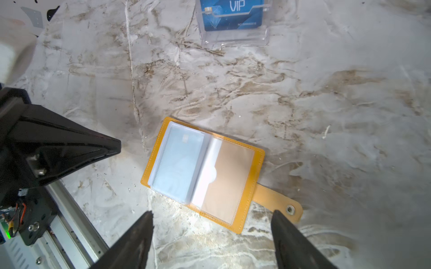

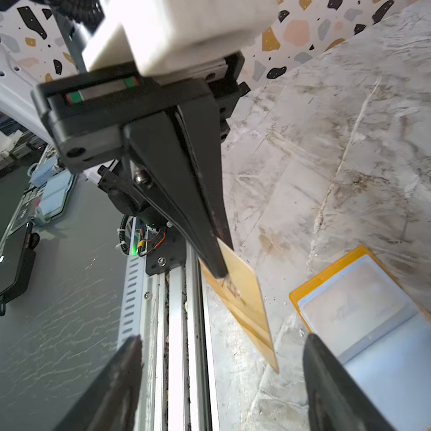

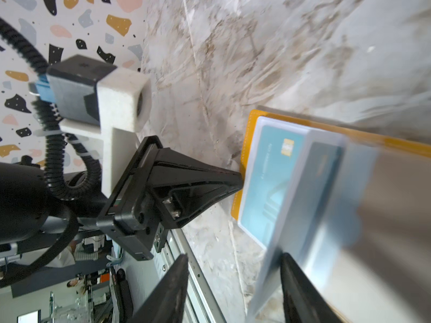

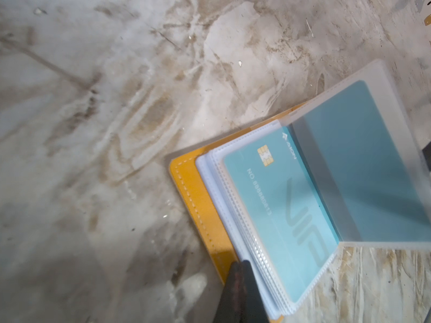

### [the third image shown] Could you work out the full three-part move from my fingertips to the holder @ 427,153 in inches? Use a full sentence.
My fingers reach the holder @ 427,153 once I move 3.6in right, 2.0in up and 0.5in forward.

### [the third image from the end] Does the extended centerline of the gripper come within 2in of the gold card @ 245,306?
Yes.

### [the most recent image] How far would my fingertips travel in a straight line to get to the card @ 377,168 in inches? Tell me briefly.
Distance from the fingertips to the card @ 377,168: 3.6in.

